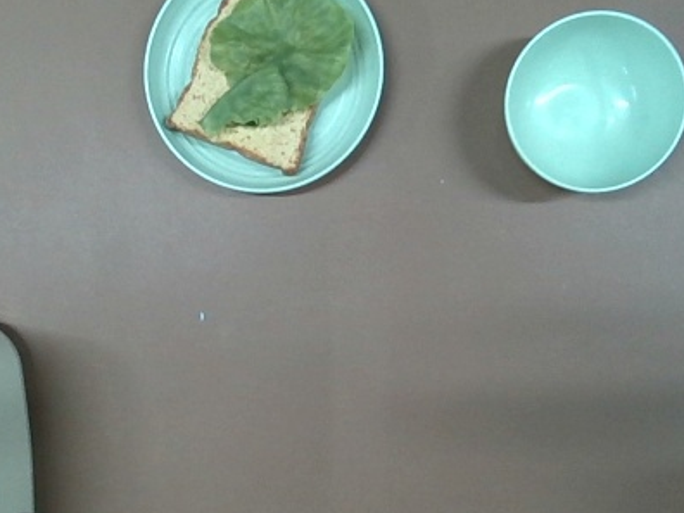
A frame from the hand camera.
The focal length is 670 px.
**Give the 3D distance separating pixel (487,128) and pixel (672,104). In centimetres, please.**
My estimate is 13.7 centimetres.

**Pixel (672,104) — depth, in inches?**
Looks like 21.1 inches.

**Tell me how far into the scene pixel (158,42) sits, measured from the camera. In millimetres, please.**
Maybe 564 millimetres.

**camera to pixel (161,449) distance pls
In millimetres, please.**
Close to 584 millimetres.

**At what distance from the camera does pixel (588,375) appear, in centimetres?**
Somewhere near 57.9 centimetres.

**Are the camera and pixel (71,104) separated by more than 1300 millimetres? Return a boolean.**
false

